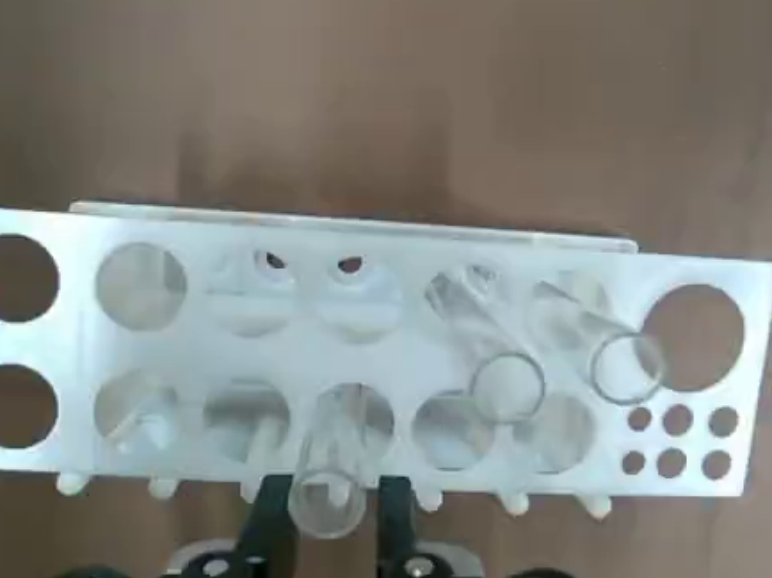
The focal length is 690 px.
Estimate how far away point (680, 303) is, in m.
0.286
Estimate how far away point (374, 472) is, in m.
0.188
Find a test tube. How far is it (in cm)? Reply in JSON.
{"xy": [506, 381], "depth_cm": 17.5}
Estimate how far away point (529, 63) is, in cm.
26.7
